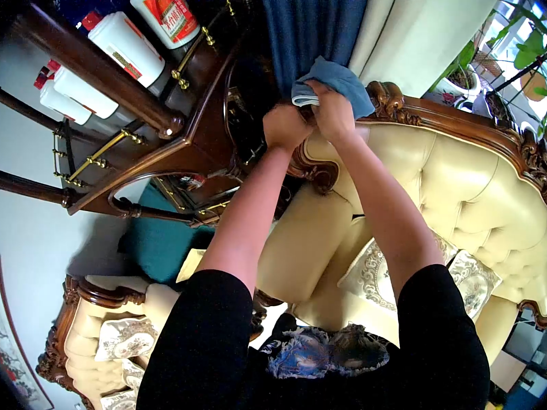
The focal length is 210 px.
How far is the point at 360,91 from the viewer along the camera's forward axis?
38.4 centimetres

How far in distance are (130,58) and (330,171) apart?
1.976 ft

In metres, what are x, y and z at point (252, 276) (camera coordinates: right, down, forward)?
(-0.031, 0.103, 0.292)

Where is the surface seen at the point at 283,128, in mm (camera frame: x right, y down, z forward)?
(20, -157, 412)

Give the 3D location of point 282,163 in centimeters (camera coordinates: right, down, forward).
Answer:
(1.7, -7.7, 38.2)

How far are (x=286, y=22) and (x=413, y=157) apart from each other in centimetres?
51.3

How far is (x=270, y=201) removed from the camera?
34.2cm

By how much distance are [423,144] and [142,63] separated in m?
0.722

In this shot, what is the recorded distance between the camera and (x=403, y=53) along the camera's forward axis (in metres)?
0.306

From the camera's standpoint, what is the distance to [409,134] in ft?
1.638

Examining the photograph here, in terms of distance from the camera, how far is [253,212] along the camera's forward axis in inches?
12.36

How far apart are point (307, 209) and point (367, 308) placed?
0.491 m

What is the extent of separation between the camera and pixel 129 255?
0.931 m

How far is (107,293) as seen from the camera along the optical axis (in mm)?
652

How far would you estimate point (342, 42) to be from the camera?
0.305 meters

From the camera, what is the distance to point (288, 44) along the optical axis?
356 mm

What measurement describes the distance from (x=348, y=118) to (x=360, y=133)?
0.190 metres
